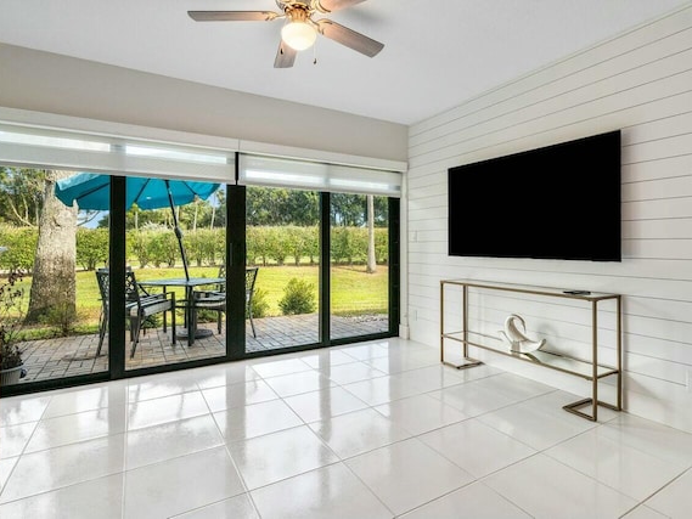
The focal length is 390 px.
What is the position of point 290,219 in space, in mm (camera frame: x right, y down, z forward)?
(-588, -425, 4144)

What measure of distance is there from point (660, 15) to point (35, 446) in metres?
4.54

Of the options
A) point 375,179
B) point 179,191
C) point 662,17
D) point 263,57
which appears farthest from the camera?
point 375,179

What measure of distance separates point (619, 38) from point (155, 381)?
438 cm

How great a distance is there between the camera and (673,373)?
2363 mm

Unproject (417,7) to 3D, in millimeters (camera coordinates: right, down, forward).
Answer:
(443, -1547, 2373)

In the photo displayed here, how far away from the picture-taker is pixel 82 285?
3.33 m

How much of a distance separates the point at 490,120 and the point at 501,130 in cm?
17

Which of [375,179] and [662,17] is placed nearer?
[662,17]

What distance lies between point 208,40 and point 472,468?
3.19m

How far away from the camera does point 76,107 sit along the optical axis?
122 inches

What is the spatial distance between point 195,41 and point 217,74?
0.53 m

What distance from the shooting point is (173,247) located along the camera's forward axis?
12.0 ft

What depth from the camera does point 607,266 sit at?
2682 mm

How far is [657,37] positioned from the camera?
240cm

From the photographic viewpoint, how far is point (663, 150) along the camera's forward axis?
238 centimetres

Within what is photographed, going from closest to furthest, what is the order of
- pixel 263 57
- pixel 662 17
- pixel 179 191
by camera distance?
1. pixel 662 17
2. pixel 263 57
3. pixel 179 191

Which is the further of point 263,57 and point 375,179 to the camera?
point 375,179

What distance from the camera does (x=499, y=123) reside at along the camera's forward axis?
349 cm

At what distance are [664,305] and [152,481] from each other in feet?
10.2

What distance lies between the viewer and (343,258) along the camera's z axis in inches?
175

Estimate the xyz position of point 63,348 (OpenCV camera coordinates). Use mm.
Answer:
(-2350, 741, 3341)

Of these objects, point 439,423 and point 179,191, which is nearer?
point 439,423
